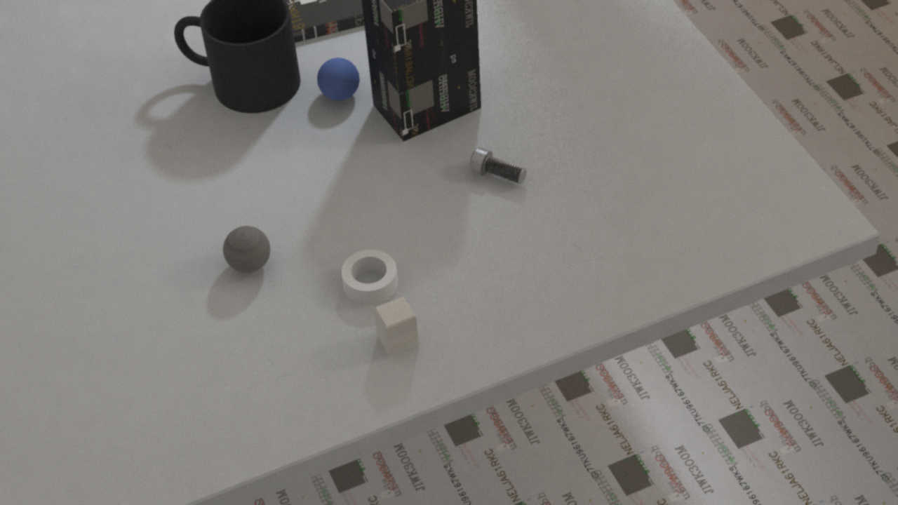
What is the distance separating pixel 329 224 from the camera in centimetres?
142.9

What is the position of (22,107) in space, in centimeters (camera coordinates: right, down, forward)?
(-43.5, -14.8, 155.7)

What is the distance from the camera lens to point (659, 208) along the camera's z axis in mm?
1424

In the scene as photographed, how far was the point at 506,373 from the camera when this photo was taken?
1.304 meters

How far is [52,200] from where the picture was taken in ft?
4.811

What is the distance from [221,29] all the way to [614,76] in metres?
0.401

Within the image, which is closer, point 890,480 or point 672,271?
point 672,271

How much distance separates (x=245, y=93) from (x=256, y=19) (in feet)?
0.292

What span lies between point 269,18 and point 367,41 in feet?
0.449

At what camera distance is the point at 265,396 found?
129.9 cm

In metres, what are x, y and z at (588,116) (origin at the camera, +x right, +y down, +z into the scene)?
(0.138, -0.134, 1.510)

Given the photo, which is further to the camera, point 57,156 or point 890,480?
point 890,480

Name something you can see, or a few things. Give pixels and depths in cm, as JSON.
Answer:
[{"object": "bolt", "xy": [495, 166], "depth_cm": 144.5}]

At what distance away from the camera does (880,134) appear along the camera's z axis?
2428mm

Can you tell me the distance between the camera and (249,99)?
59.90 inches

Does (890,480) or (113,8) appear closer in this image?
(113,8)

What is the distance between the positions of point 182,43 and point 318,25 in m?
0.147

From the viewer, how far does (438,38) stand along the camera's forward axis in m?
1.429
